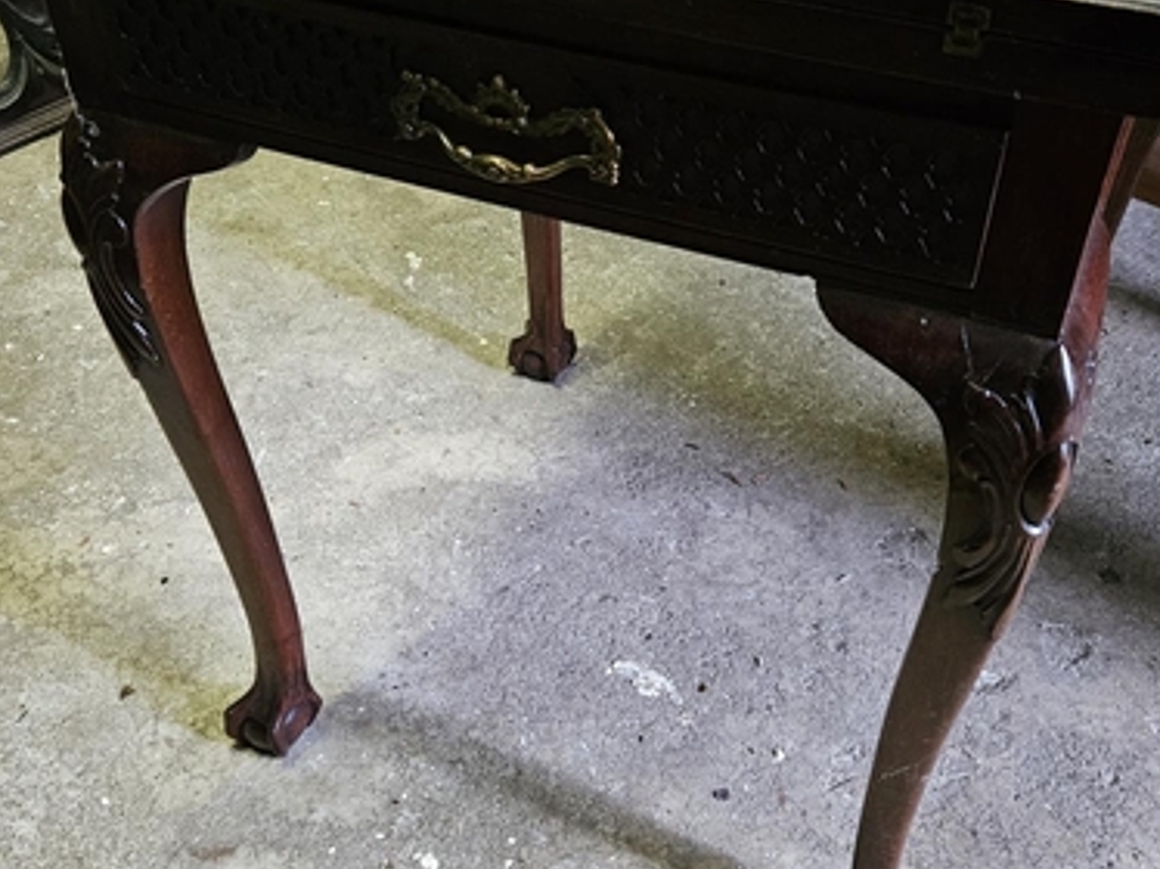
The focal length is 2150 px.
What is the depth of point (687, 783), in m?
1.270
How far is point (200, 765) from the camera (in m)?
1.279
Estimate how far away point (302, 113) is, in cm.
98.3
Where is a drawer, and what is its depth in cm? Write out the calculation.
Position in the image: (553, 128)
Opposite edges: (60, 26), (990, 203)
Size in the image = √((990 − 60)² + (203 − 26)²) = 947 px
Real size ≈ 41.0 cm
Depth = focal length × real size / size in the image = 2150 × 41.0 / 947 = 93.1 cm
